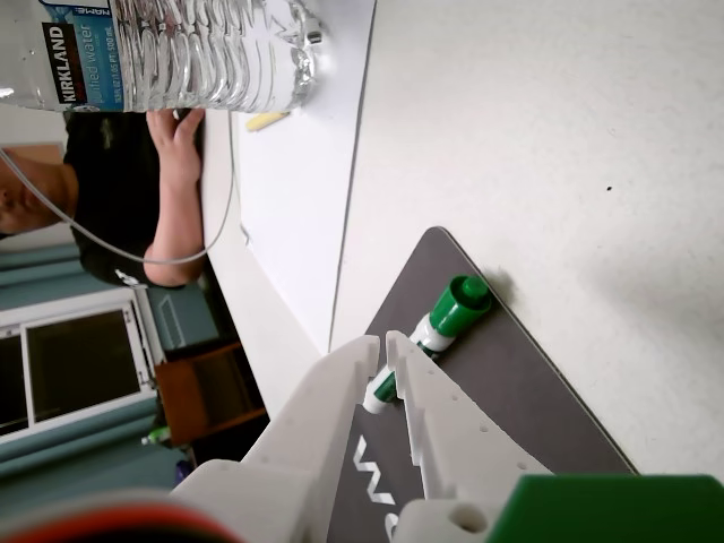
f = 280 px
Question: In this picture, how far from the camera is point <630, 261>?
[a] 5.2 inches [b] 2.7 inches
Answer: b

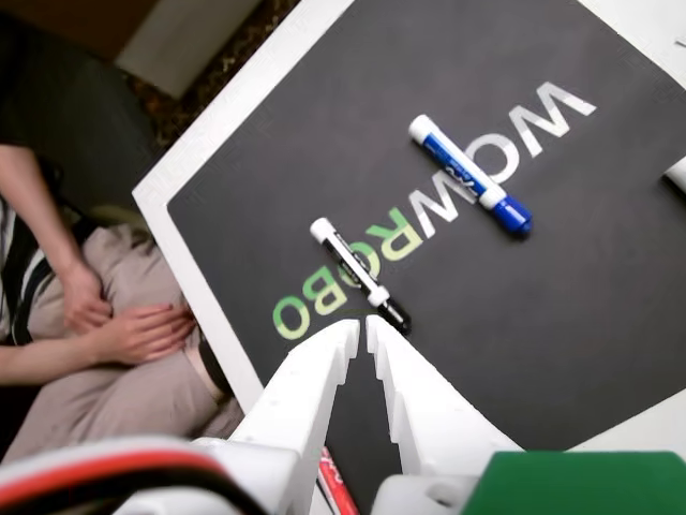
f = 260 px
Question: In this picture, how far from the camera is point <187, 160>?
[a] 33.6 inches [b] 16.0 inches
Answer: b

